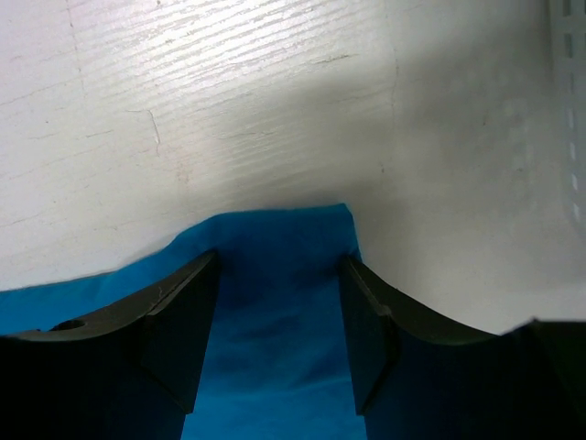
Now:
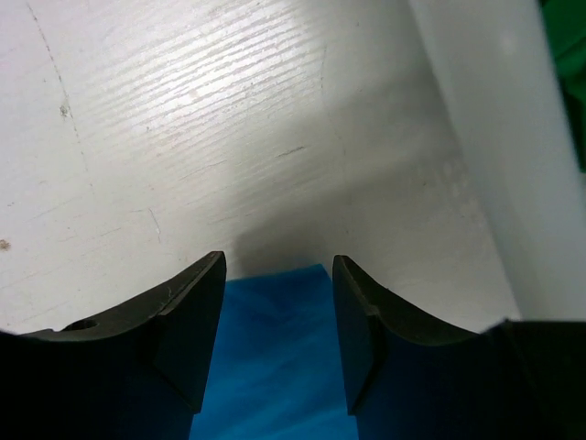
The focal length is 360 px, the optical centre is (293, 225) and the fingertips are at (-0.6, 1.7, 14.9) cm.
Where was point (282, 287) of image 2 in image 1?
[296, 225]
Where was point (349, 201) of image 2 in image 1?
[391, 133]
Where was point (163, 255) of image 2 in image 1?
[160, 171]
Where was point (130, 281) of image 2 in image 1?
[117, 197]
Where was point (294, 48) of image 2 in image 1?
out of view
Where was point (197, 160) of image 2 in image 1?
[216, 56]
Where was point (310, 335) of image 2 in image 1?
[321, 287]
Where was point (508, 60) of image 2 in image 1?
out of view
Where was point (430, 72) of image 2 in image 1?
out of view
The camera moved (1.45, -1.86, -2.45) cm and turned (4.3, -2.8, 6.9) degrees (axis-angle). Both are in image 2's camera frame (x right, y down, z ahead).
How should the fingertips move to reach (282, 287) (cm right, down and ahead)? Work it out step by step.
Same point in image 1: (296, 225)
Lens distortion: small
Without the rotation = (296, 225) rotated by (-4.3, 2.8, -6.9) degrees = (315, 251)
Shift in y = 251 − 287 = -36 px
Pixels from centre = 251 − 225 = 26 px
Depth = (focal length × move down − pixels from centre × move ahead) / shift = (360 × (-1.86) − 26 × (-2.45)) / (-36) = (-669.6 − (-63.7)) / (-36) = -605.9 / (-36) = 16.8 cm
Right of the camera = (x − centre x) × depth / focal length = (282 − 293) × 16.8 / 360 = -0.5 cm
Down from the camera = (y − centre y) × depth / focal length = (287 − 225) × 16.8 / 360 = 2.9 cm
Offset = (right, down, depth) − fingertips = (-0.5, 2.9, 16.8) − (-0.6, 1.7, 14.9) = (0.1, 1.2, 1.9) cm
Between the fingers? no
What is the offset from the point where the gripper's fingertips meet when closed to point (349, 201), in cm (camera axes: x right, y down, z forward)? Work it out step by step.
Same point in image 1: (391, 133)
Lens distortion: small
Without the rotation = (391, 133) rotated by (-4.3, 2.8, -6.9) degrees = (398, 148)
Shift in y = 148 − 201 = -53 px
Pixels from centre = 148 − 225 = -77 px
Depth = (focal length × move down − pixels from centre × move ahead) / shift = (360 × (-1.86) − (-77) × (-2.45)) / (-53) = (-669.6 − 188.65) / (-53) = -858.25 / (-53) = 16.2 cm
Right of the camera = (x − centre x) × depth / focal length = (349 − 293) × 16.2 / 360 = 2.5 cm
Down from the camera = (y − centre y) × depth / focal length = (201 − 225) × 16.2 / 360 = -1.1 cm
Offset = (right, down, depth) − fingertips = (2.5, -1.1, 16.2) − (-0.6, 1.7, 14.9) = (3.1, -2.8, 1.3) cm
Between the fingers? no
